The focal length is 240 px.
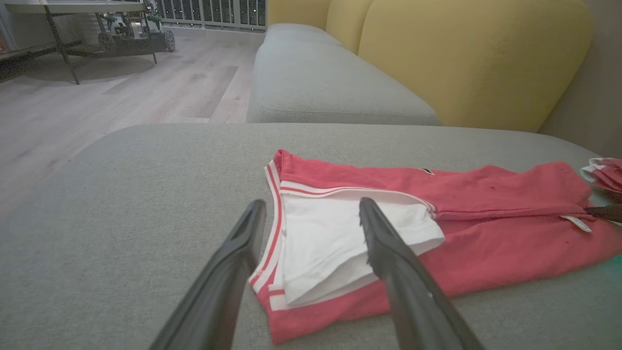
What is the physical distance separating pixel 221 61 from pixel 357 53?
1480 millimetres

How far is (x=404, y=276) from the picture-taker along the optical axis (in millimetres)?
68

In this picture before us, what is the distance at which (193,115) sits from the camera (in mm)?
1293

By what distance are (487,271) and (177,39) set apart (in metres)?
4.00

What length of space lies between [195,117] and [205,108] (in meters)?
0.14

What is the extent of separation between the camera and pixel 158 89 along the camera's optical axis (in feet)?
5.11

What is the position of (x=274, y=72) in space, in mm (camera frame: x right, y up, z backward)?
(-121, 379, -794)

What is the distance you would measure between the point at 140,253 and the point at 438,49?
0.94 metres

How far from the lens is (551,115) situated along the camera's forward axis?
2.261ft

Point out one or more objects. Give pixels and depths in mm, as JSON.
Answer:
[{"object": "yellow backrest", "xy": [462, 53], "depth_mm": 659}]

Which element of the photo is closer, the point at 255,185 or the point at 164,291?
the point at 164,291

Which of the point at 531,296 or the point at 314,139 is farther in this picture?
the point at 314,139

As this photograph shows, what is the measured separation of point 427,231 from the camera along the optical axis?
0.19 m

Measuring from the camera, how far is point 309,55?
1034 mm

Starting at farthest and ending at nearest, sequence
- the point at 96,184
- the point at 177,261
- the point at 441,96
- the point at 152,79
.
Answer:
the point at 152,79 > the point at 441,96 > the point at 96,184 > the point at 177,261

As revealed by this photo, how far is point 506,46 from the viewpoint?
0.56 metres

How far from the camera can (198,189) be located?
0.863ft

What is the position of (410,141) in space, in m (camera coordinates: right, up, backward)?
(0.171, 0.076, -0.407)
